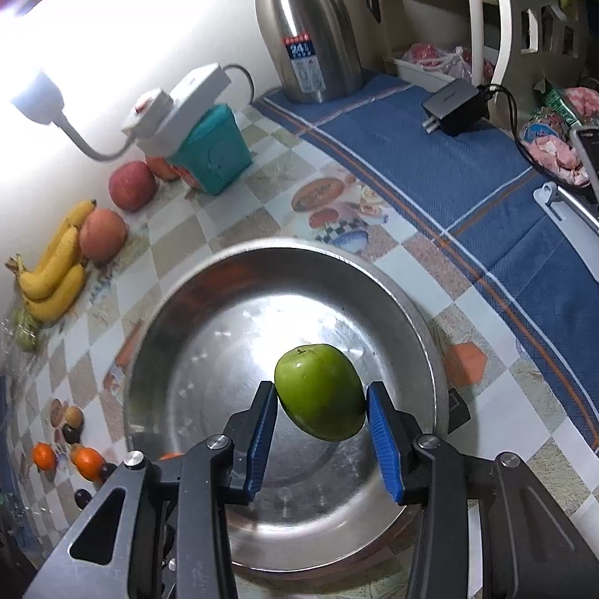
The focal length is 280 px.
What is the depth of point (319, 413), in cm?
10.8
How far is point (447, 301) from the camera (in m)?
0.186
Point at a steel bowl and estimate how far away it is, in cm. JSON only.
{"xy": [262, 298], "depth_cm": 22.2}
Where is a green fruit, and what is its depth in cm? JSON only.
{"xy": [316, 381], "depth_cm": 10.6}
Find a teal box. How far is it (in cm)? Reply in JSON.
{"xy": [214, 152], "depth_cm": 24.7}
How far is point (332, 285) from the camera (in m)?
0.198
